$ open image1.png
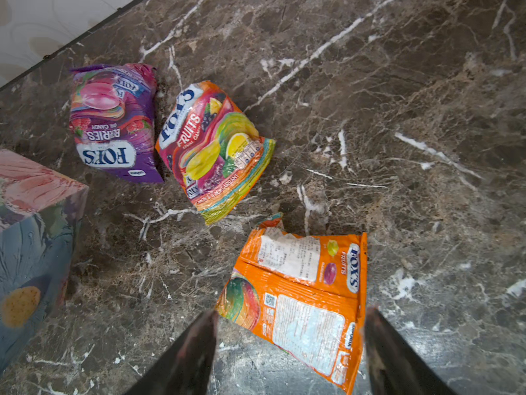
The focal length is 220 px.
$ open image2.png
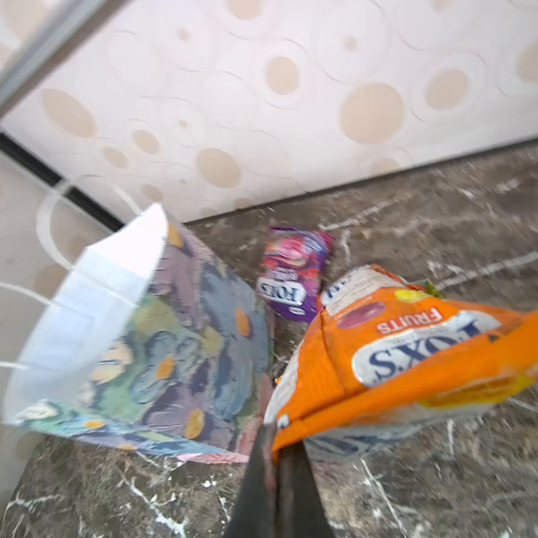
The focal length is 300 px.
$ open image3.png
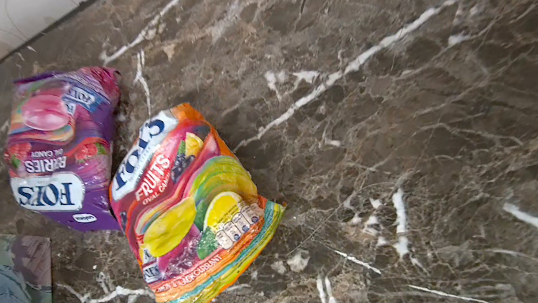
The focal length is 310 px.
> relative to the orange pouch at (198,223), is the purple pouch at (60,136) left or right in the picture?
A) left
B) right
A)
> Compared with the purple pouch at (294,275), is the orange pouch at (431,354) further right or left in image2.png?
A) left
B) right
B)
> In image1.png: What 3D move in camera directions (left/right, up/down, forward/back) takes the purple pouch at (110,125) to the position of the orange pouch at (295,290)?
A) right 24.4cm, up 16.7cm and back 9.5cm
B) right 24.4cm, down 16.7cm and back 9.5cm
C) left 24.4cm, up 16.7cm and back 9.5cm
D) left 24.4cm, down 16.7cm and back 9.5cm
B)
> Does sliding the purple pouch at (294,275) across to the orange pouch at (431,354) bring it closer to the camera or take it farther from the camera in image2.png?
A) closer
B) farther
A)
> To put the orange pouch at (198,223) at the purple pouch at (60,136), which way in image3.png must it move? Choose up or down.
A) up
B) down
A)
